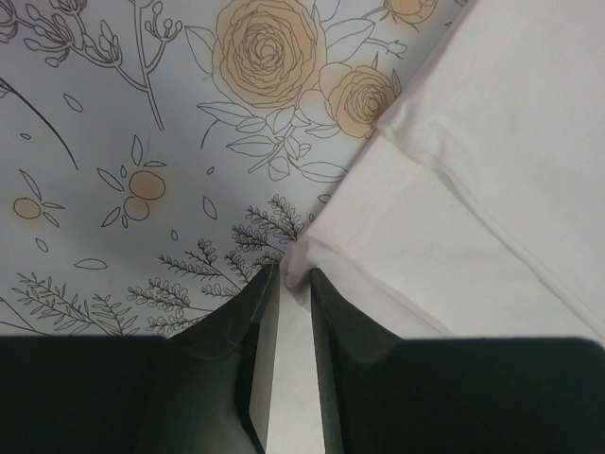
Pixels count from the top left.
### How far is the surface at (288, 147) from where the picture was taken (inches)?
About 5.6 in.

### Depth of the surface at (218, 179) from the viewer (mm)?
It's roughly 142 mm from the lens.

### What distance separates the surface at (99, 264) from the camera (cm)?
About 14.4 cm from the camera.

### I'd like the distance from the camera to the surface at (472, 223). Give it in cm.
Approximately 17.1 cm.

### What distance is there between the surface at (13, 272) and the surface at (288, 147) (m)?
Just about 0.114 m.

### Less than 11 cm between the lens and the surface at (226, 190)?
No

